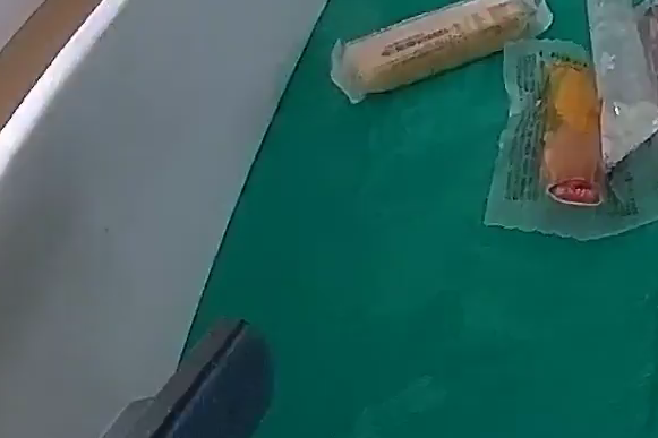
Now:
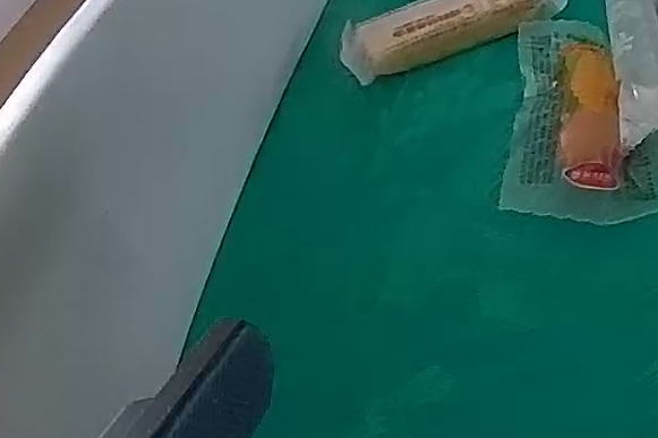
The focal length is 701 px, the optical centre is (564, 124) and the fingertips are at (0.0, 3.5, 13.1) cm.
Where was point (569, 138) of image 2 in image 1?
[553, 155]
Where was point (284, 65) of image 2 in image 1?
[276, 82]
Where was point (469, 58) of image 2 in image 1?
[457, 76]
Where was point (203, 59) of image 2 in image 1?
[199, 77]
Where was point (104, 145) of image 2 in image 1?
[104, 162]
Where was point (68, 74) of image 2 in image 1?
[70, 90]
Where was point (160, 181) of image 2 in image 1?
[158, 195]
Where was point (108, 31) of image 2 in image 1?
[108, 48]
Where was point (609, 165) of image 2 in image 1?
[592, 182]
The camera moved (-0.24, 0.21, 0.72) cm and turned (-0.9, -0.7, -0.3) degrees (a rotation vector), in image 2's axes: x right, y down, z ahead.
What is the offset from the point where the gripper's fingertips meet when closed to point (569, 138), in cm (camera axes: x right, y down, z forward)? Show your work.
In image 1: (553, 155)
Lens distortion: small
Without the rotation = (553, 155) rotated by (0.9, 0.7, 0.3) degrees = (561, 144)
Shift in x = 561 - 569 = -8 px, too small to triangulate
Estimated depth ~ 24.0 cm
Right of the camera = (x - centre x) * depth / focal length = (569 - 564) * 24.0 / 701 = 0.2 cm
Down from the camera = (y - centre y) * depth / focal length = (138 - 124) * 24.0 / 701 = 0.5 cm
Offset = (right, down, depth) - fingertips = (0.2, 0.5, 24.0) - (0.0, 3.5, 13.1) = (0.2, -3.0, 10.9) cm
Would closing now pinch that exact spot? no
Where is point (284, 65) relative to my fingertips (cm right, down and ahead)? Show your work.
In image 1: (276, 82)
Lens distortion: too large to triangulate
Estimated depth ~ 31.0 cm
Right of the camera ~ -13.1 cm
Down from the camera ~ -2.8 cm
Offset = (right, down, depth) - fingertips = (-13.1, -2.8, 31.0) - (0.0, 3.5, 13.1) = (-13.1, -6.3, 17.9) cm
Would closing now pinch that exact spot? no
